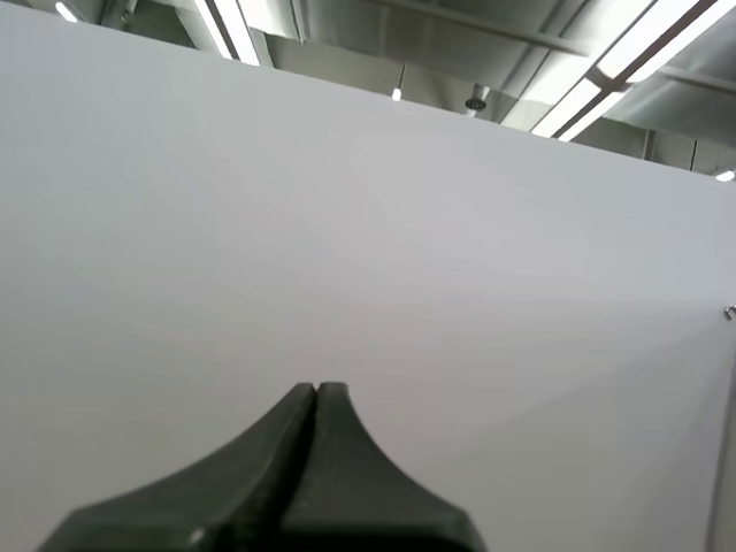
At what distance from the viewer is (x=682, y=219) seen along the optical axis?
1.799 feet

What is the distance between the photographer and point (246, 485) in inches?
2.40

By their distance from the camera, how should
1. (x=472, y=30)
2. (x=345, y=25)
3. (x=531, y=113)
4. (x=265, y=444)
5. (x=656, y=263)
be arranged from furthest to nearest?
(x=531, y=113) > (x=345, y=25) > (x=472, y=30) > (x=656, y=263) > (x=265, y=444)

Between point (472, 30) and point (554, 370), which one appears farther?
point (472, 30)

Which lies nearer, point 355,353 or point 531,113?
point 355,353

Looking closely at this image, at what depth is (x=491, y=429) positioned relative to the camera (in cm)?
49.9

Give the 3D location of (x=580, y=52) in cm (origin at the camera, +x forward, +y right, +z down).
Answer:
(207.9, 98.5, -107.6)

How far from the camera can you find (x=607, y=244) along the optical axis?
53.8 centimetres

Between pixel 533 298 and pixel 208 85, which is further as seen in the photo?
pixel 208 85

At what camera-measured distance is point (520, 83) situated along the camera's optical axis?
2447mm

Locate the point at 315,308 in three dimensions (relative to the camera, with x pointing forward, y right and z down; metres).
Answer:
(0.505, -0.063, 0.032)

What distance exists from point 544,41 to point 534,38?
0.05m

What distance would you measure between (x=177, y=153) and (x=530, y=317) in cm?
46.9

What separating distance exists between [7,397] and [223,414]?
0.771 ft

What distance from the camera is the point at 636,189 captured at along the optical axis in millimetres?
555

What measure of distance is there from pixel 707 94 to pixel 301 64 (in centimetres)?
233.3

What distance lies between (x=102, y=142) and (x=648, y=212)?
2.222 feet

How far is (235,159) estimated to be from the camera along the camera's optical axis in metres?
0.55

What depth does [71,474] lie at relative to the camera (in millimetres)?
480

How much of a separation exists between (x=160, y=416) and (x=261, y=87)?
41.6 cm

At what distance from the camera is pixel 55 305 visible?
49.0cm

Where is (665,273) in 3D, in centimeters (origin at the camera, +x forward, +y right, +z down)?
(53.5, 35.6, -0.9)

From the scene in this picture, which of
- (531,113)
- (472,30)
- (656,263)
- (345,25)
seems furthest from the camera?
(531,113)
